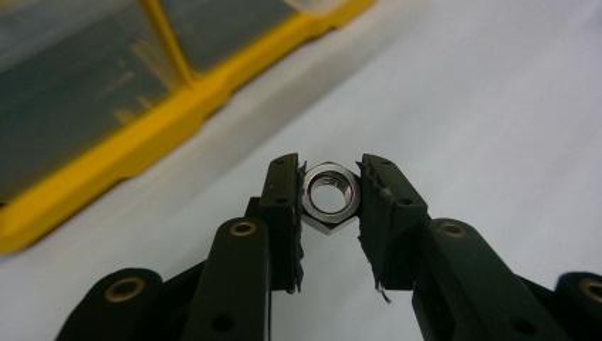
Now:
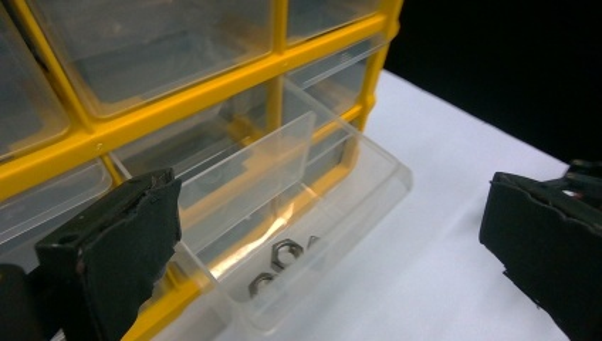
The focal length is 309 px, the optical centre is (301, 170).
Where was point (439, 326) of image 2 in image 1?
[581, 133]
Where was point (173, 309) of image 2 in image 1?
[187, 111]
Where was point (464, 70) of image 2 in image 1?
out of view
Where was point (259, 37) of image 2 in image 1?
out of view
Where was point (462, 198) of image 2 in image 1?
out of view
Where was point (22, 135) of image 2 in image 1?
out of view
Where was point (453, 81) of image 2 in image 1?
out of view
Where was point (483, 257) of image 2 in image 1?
out of view
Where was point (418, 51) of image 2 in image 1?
out of view
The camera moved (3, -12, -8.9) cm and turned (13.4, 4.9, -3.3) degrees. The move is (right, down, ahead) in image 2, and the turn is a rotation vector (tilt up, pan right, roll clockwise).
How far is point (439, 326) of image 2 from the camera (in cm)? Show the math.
In image 1: (581, 133)
Lens distortion: small
Without the rotation = (581, 133) rotated by (-13.4, -4.9, 3.3) degrees = (537, 220)
Shift in y = 220 - 326 = -106 px
Pixels from centre = 220 - 170 = 50 px
Depth = (focal length * move down - pixels from centre * move ahead) / shift = (309 * (-12) - 50 * (-8.9)) / (-106) = (-3708 - (-445)) / (-106) = -3263 / (-106) = 30.8 cm
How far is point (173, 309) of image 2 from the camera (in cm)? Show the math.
In image 1: (187, 111)
Lens distortion: small
Without the rotation = (187, 111) rotated by (-13.4, -4.9, 3.3) degrees = (160, 176)
Shift in y = 176 - 309 = -133 px
Pixels from centre = 176 - 170 = 6 px
Depth = (focal length * move down - pixels from centre * move ahead) / shift = (309 * (-12) - 6 * (-8.9)) / (-133) = (-3708 - (-53.4)) / (-133) = -3654.6 / (-133) = 27.5 cm
